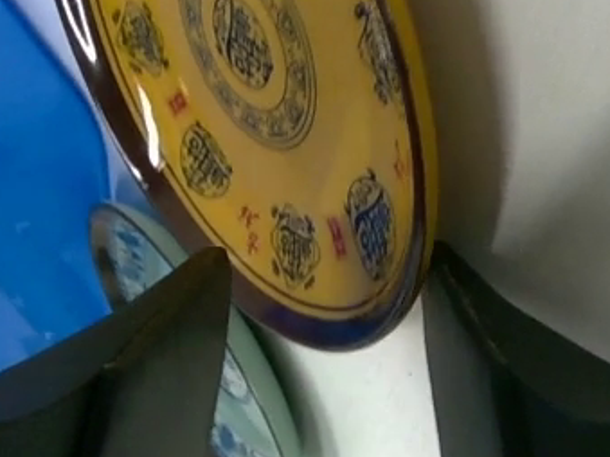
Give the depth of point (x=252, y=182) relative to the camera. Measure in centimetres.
The depth is 19.6 cm.

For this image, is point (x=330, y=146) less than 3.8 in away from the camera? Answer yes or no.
No

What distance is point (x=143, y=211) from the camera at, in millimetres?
About 294 mm from the camera.

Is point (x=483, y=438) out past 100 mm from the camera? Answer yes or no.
No

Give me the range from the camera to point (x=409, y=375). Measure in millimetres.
It's roughly 184 mm from the lens.

